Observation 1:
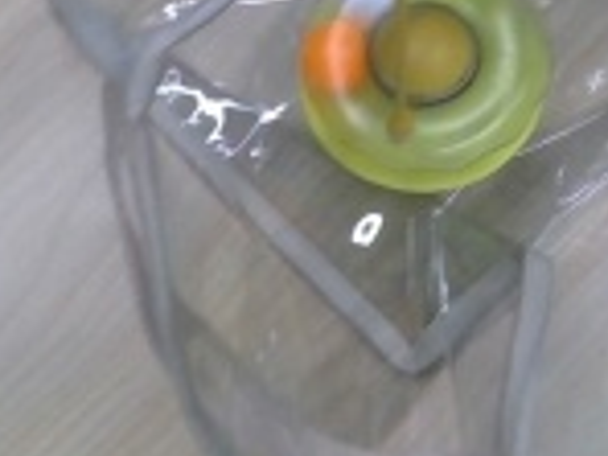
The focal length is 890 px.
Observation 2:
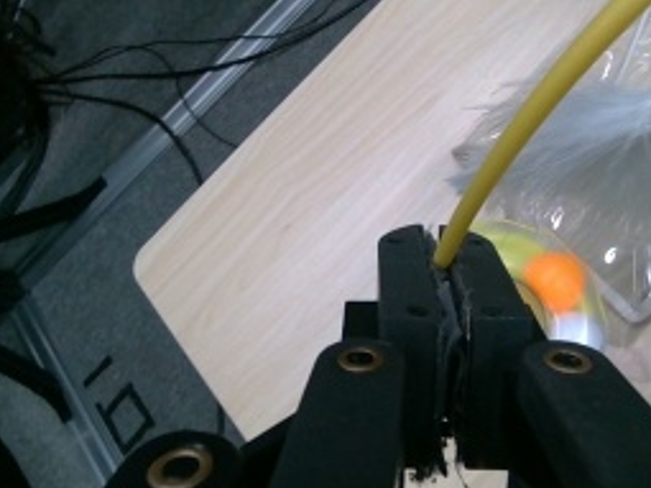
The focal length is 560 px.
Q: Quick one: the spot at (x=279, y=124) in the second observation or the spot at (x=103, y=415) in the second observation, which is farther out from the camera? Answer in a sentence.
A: I'd go with the spot at (x=103, y=415) in the second observation.
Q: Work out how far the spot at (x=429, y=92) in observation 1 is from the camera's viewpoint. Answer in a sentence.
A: The depth is 13.1 inches.
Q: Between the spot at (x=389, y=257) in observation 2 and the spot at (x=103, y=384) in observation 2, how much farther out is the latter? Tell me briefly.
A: by 49.9 inches
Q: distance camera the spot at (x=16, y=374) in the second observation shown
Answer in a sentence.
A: I'd say 53.8 inches.
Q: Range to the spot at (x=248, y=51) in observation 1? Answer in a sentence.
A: The camera is 14.2 inches from the spot at (x=248, y=51) in observation 1.
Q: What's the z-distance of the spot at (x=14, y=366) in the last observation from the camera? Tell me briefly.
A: 53.7 inches or so.
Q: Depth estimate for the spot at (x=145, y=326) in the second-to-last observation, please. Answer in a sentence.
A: I'd say 13.9 inches.
